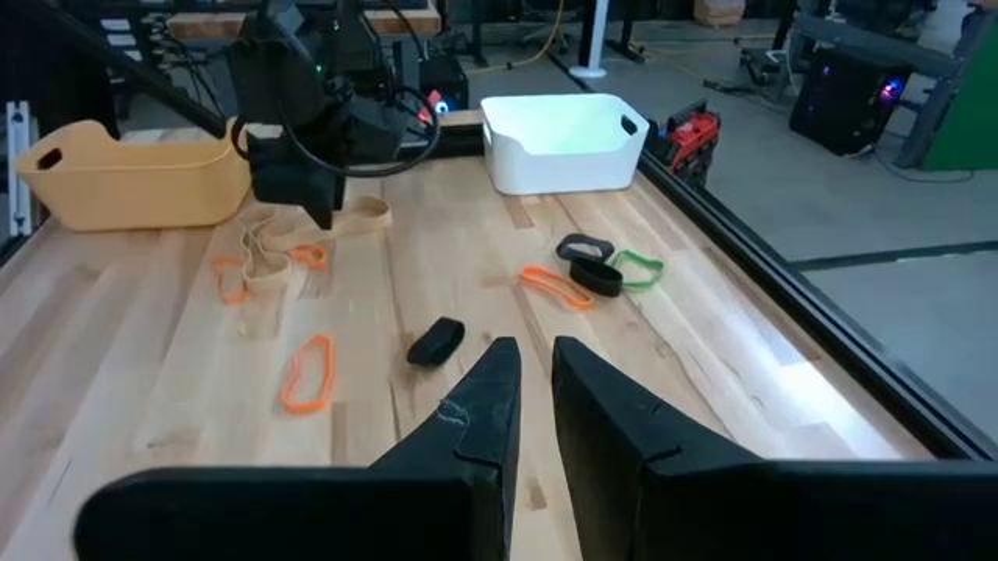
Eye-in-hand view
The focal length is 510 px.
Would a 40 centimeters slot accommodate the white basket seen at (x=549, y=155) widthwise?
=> Yes.
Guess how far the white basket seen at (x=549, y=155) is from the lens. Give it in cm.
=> Relative to the camera, the white basket seen at (x=549, y=155) sits at a depth of 59.8 centimeters.
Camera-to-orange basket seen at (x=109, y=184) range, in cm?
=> From where the picture was taken, the orange basket seen at (x=109, y=184) is about 50.6 centimeters away.
